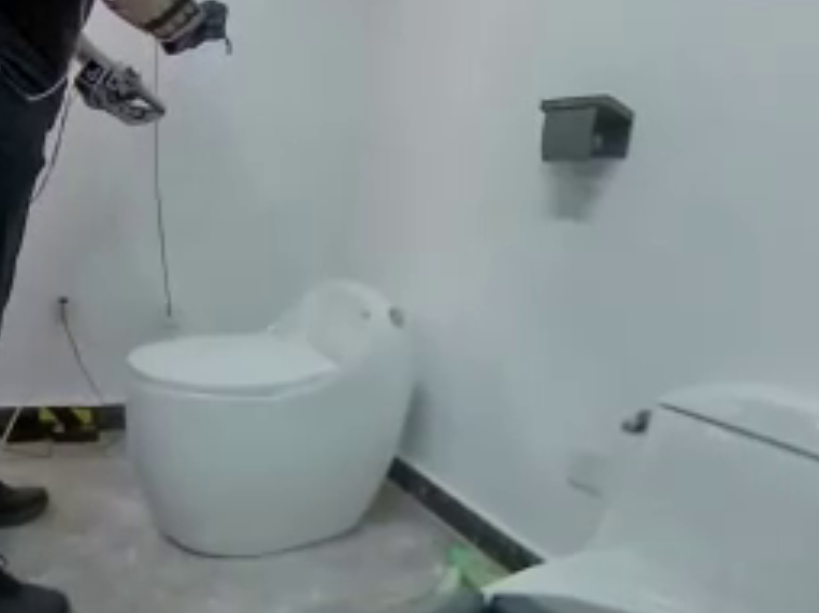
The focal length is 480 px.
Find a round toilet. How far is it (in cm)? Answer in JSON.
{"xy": [262, 443], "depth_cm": 93.2}
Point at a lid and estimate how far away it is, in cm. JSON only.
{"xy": [191, 362], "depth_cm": 90.3}
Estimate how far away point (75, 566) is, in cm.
80.2
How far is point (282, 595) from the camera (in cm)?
91.4
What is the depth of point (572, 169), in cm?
103.8
